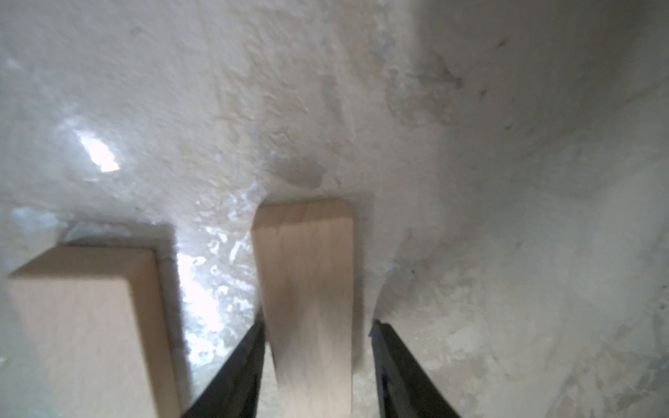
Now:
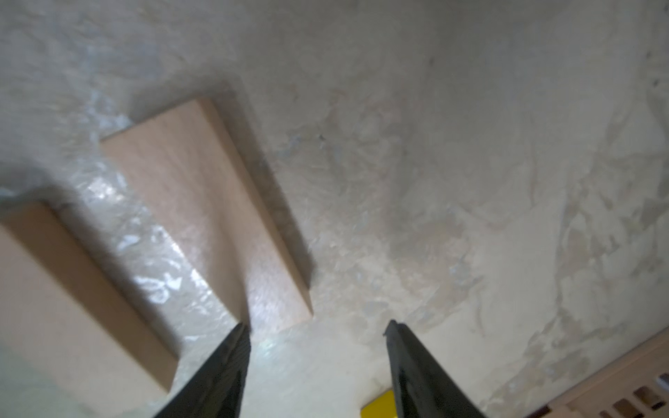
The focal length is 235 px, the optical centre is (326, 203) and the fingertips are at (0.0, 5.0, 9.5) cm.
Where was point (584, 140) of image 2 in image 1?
[600, 331]
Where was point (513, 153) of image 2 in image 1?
[547, 325]
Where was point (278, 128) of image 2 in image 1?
[384, 254]
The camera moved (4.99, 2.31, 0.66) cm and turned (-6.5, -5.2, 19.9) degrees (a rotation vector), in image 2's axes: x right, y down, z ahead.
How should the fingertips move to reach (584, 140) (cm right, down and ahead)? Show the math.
Match in image 1: (600, 331)
Lens distortion: small
With the camera's turn undone = (600, 331) rotated by (6.5, 5.2, -19.9) degrees = (672, 201)
Shift in x = 672 - 584 = 88 px
Pixels from centre = 672 - 326 = 346 px
Depth = (focal length * move right - pixels from centre * move ahead) / shift = (235 * 4.99 - 346 * 0.66) / 88 = (1172.65 - 228.36) / 88 = 944.29 / 88 = 10.7 cm
Right of the camera ~ 11.8 cm
Down from the camera ~ -2.7 cm
Offset = (right, down, depth) - fingertips = (11.8, -2.7, 10.7) - (0.0, 5.0, 9.5) = (11.8, -7.7, 1.2) cm
Would closing now pinch that exact spot? no
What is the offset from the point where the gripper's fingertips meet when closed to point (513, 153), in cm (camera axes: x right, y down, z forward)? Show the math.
Match in image 1: (547, 325)
Lens distortion: small
With the camera's turn undone = (547, 325) rotated by (6.5, 5.2, -19.9) degrees = (609, 214)
Shift in x = 609 - 513 = 96 px
Pixels from centre = 609 - 326 = 283 px
Depth = (focal length * move right - pixels from centre * move ahead) / shift = (235 * 4.99 - 283 * 0.66) / 96 = (1172.65 - 186.78) / 96 = 985.87 / 96 = 10.3 cm
Right of the camera = (x - centre x) * depth / focal length = (513 - 326) * 10.3 / 235 = 8.2 cm
Down from the camera = (y - centre y) * depth / focal length = (153 - 203) * 10.3 / 235 = -2.2 cm
Offset = (right, down, depth) - fingertips = (8.2, -2.2, 10.3) - (0.0, 5.0, 9.5) = (8.2, -7.2, 0.8) cm
Would closing now pinch that exact spot? no
